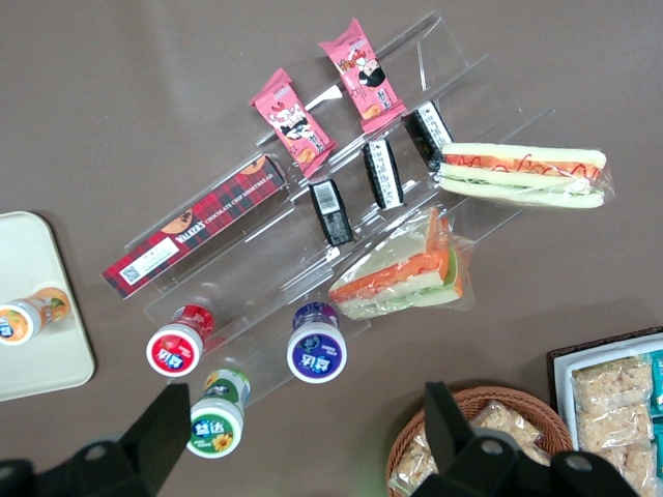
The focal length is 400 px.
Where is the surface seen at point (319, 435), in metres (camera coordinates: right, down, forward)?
(-0.027, 0.302, 0.643)

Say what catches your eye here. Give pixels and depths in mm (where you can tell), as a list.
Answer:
- triangular sandwich (404, 271): 355 mm
- clear glossy stand (455, 63)

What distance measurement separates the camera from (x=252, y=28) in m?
0.518

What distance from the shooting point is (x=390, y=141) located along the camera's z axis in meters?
0.529

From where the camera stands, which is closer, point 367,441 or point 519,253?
point 519,253

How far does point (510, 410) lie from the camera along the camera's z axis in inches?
24.08

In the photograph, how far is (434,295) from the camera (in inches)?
13.56

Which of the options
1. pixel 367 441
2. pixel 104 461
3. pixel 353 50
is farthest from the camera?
pixel 367 441

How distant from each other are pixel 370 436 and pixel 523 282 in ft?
1.139

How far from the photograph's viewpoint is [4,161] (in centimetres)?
53.2

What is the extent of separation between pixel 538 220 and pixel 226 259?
1.509 feet

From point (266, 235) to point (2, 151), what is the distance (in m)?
0.369

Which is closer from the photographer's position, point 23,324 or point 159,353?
point 159,353

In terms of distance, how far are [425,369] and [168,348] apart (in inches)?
15.42

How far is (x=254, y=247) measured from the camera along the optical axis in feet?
1.833

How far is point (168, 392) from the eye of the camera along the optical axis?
129 millimetres

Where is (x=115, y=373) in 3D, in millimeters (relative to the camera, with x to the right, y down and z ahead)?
(-335, 189, 601)

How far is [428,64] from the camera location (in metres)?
0.539
